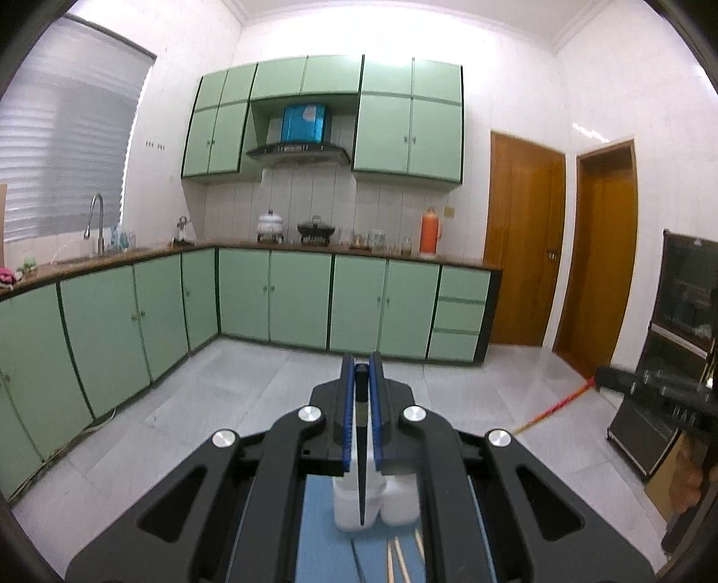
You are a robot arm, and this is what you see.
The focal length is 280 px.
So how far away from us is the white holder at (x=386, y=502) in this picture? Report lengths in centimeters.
That's 31.6 centimeters.
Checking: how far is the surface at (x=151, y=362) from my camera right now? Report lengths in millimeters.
That's 1233 millimeters.
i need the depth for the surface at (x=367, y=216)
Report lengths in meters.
Roughly 2.328 meters from the viewpoint.
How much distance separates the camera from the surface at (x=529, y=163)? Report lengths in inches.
Around 81.3 inches.
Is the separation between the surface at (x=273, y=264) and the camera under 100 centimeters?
no
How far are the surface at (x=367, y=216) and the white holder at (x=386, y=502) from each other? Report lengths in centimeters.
Around 223.7 centimeters, point to point.
